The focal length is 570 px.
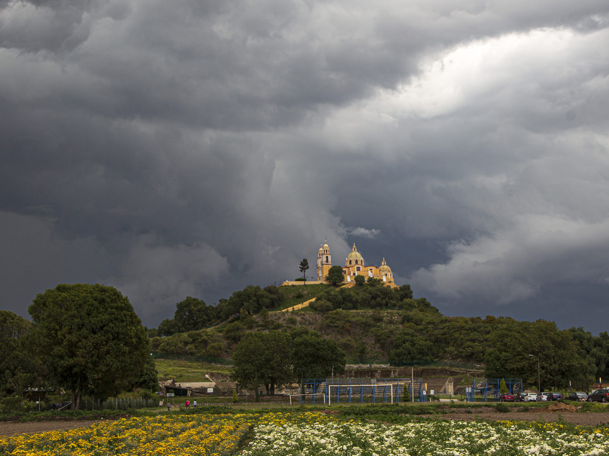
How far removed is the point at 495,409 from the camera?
160ft

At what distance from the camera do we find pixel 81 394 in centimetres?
5448

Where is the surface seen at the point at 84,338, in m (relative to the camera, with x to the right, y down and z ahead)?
(-18.90, 9.59, 49.52)

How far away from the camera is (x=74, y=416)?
44.4m

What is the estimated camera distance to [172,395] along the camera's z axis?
7822 centimetres

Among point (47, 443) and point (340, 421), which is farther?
point (340, 421)

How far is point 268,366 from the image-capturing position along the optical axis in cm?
7813

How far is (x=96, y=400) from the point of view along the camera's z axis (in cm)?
5507

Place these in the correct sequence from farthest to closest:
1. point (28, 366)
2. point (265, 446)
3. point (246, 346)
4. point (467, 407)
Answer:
point (246, 346), point (28, 366), point (467, 407), point (265, 446)

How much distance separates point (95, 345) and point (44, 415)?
22.9 ft

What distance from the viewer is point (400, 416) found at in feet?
130

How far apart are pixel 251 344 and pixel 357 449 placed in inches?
2535

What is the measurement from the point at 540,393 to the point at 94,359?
54.6m

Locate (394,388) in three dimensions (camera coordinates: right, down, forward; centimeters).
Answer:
(1117, 1992, 6899)

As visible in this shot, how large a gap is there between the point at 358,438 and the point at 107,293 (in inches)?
1531

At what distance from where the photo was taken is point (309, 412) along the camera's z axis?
4096 centimetres

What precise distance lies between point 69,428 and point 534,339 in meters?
64.7

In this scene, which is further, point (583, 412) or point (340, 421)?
point (583, 412)

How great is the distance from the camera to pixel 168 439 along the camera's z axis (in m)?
20.3

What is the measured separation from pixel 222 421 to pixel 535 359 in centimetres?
6032

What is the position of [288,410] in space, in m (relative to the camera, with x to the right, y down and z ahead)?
(-1.26, 15.33, 47.15)

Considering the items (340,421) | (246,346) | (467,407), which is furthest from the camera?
(246,346)
